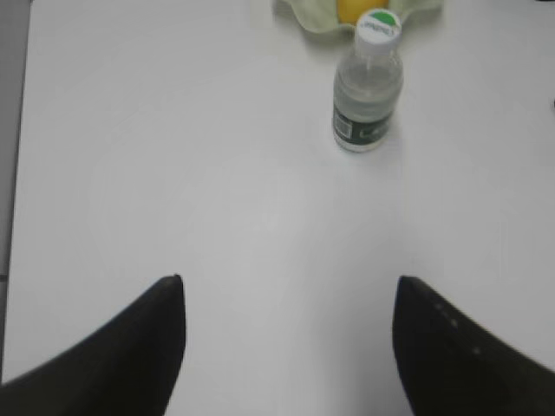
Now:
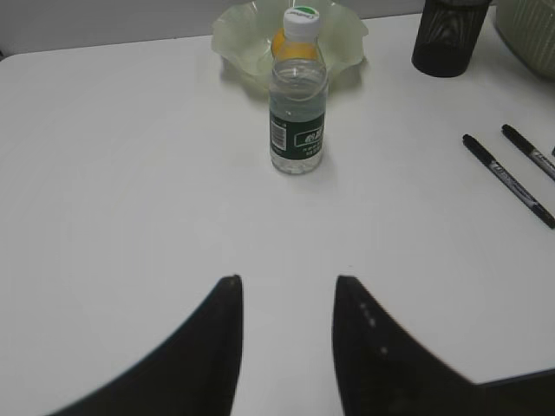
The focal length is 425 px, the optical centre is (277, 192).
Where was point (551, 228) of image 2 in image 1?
out of view
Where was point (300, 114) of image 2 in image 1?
[368, 116]
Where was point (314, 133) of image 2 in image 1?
[381, 126]
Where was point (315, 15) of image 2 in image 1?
[395, 28]
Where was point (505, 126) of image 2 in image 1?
out of view
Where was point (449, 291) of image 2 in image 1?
[505, 294]
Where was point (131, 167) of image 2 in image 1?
[193, 144]
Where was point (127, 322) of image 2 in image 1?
[213, 314]
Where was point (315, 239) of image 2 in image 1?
[377, 233]
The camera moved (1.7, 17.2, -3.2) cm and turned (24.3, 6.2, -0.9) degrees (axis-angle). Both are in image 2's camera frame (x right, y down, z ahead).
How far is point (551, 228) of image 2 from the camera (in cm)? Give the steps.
Same point in image 1: out of view, so can't triangulate
Estimated depth ≈ 42.3 cm
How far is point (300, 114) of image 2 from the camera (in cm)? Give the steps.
Same point in image 1: (368, 116)
Lens distortion: small
Without the rotation = (368, 116) rotated by (-24.3, -6.2, 0.9) degrees = (321, 300)
Parallax in y = 300 − 114 = 186 px
Pixels from centre = 300 − 192 = 108 px
Depth = (focal length × move down − pixels from centre × move ahead) ÷ parallax = (425 × 17.2 − 108 × (-3.2)) ÷ 186 = (7310 − (-345.6)) ÷ 186 = 7655.6 ÷ 186 = 41.2 cm
